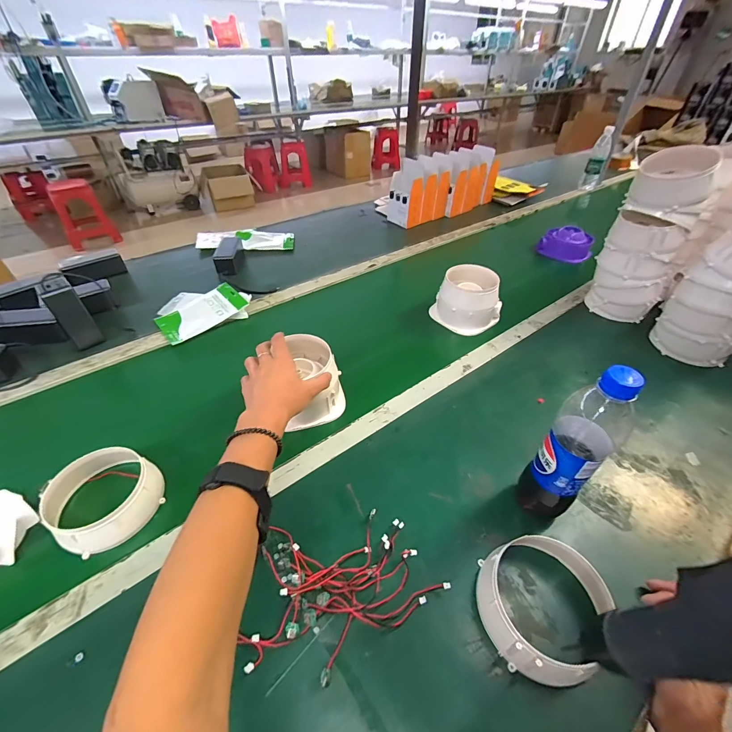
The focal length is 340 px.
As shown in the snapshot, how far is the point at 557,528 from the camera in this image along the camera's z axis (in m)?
0.44

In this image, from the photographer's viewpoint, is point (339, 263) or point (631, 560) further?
point (339, 263)

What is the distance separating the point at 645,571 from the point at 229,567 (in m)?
0.46

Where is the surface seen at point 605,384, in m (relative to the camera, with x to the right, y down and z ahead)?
(0.218, 0.017, 0.313)

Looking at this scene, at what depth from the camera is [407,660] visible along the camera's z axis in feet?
1.12

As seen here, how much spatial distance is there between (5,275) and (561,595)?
2283 millimetres

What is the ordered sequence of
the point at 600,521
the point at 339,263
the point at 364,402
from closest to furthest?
the point at 600,521, the point at 364,402, the point at 339,263

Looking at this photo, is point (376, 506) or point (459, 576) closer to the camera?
point (459, 576)

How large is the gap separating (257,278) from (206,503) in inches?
33.20

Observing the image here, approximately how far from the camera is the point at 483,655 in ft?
1.13

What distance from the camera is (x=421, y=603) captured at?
0.37 m

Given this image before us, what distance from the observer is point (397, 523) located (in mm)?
428

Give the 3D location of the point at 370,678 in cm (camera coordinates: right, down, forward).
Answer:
(0.5, 30.1, 33.2)

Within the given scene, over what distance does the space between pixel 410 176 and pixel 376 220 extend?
0.616 ft

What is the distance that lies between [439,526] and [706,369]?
24.66 inches

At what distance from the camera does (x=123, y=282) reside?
907mm

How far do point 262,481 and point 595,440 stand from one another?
0.36 m

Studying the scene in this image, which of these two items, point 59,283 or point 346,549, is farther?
point 59,283

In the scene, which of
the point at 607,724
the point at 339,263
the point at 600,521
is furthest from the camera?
the point at 339,263

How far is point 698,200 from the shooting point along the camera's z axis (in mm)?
616

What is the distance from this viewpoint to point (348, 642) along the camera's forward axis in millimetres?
348

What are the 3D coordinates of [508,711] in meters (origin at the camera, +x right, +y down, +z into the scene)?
(0.131, 0.317, 0.316)

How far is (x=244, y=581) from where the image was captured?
27.3cm
